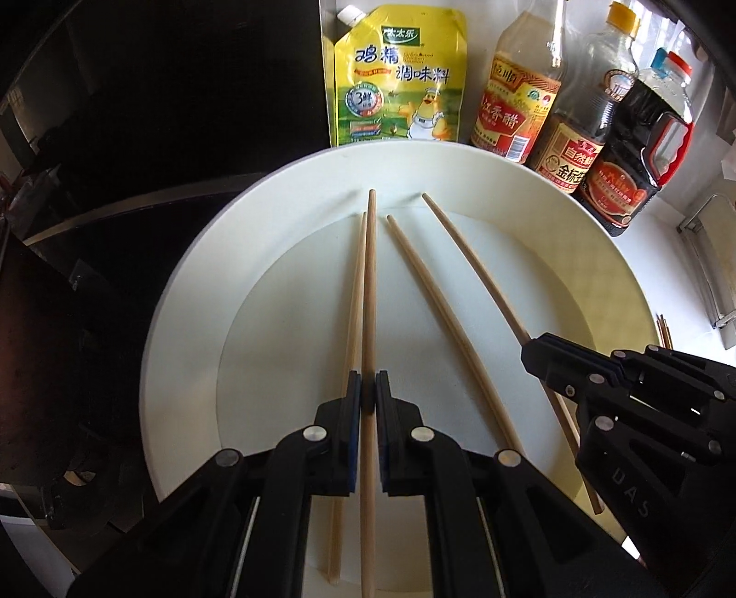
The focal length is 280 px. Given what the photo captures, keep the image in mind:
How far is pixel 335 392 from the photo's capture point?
0.149 metres

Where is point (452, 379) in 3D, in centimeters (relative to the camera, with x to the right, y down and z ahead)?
(4.9, 4.1, 15.2)

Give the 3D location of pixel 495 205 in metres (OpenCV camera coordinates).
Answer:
(0.094, -0.076, 0.183)

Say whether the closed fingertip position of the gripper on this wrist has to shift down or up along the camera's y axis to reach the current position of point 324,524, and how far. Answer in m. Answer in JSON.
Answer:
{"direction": "down", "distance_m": 0.080}

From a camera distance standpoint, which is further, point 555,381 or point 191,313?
point 191,313

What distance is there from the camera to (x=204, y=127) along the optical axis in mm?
183

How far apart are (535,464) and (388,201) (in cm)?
20.3

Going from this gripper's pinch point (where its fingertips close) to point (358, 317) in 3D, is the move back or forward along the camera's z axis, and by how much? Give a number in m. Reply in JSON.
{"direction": "forward", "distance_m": 0.032}

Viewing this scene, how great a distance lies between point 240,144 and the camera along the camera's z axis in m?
0.207

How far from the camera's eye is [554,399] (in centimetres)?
12.1

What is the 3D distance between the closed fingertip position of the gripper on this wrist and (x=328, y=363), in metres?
0.033

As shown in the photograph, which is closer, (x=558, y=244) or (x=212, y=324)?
(x=212, y=324)

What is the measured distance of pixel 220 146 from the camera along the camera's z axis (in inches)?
8.09

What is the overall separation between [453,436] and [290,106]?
261 mm

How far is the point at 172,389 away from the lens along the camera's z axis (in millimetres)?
107

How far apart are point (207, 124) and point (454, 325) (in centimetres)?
26.2

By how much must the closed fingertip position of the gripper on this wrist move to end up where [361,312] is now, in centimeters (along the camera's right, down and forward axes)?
(-0.3, -3.2, 3.5)

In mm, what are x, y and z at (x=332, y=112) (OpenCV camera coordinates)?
(-34, -190, 224)

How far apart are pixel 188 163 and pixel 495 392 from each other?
332 millimetres

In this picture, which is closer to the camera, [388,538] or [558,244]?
[388,538]

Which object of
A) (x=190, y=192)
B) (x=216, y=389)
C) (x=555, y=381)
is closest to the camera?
(x=555, y=381)

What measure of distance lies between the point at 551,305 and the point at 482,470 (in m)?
0.155

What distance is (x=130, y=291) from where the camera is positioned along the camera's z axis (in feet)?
0.642

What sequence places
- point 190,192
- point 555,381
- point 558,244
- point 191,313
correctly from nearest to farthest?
point 555,381 < point 191,313 < point 558,244 < point 190,192

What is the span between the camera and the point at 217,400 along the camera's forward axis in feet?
0.471

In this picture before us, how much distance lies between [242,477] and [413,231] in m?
0.179

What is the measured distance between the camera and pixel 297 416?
0.143 meters
